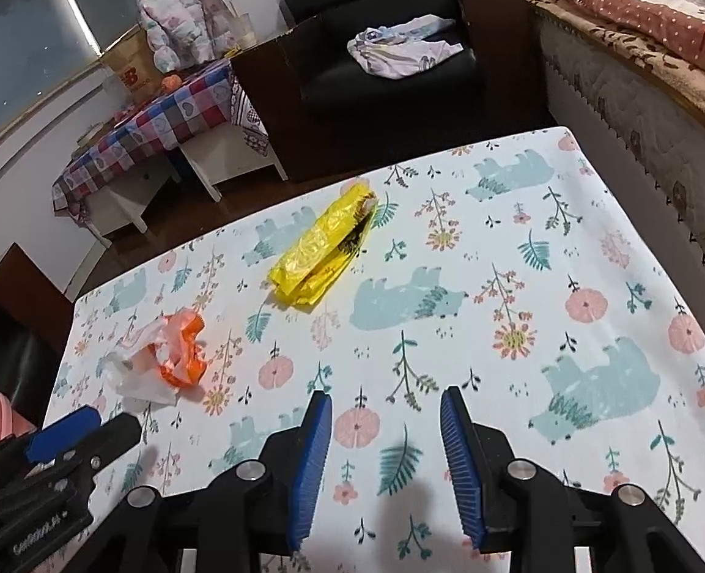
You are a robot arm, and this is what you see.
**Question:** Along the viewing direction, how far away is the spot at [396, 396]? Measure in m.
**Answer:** 0.174 m.

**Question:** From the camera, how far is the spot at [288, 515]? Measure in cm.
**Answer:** 6.6 cm.

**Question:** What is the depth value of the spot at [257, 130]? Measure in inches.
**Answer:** 46.4 in.

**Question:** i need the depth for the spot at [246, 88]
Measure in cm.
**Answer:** 107.9 cm.

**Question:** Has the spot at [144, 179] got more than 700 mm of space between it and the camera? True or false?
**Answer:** True.

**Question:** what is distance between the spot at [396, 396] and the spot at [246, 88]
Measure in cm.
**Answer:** 120.3 cm.

